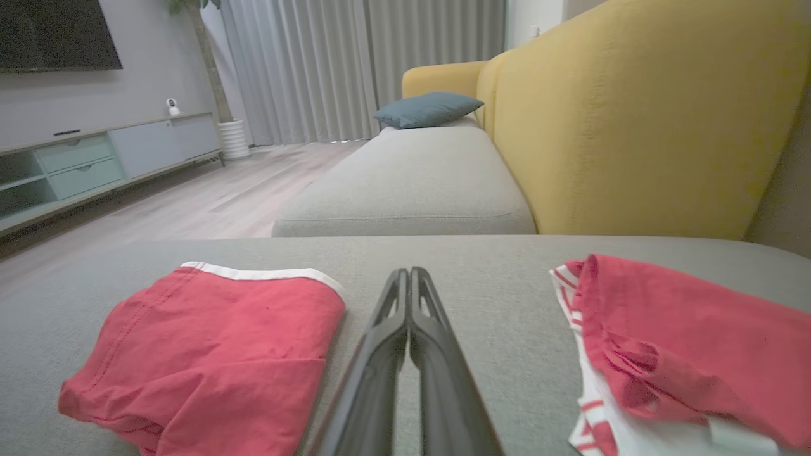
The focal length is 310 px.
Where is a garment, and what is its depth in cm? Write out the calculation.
Position in the image: (222, 342)
Edge pixels: (91, 354), (323, 368)
Span in pixels = √((323 - 91)² + (368 - 354)²) = 232 px
Actual span ≈ 14.8 cm
Distance from the camera = focal length · actual span / span in pixels = 310 · 14.8 / 232 = 19.8 cm
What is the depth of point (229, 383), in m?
0.17
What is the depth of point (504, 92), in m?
1.17
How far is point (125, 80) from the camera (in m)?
2.27
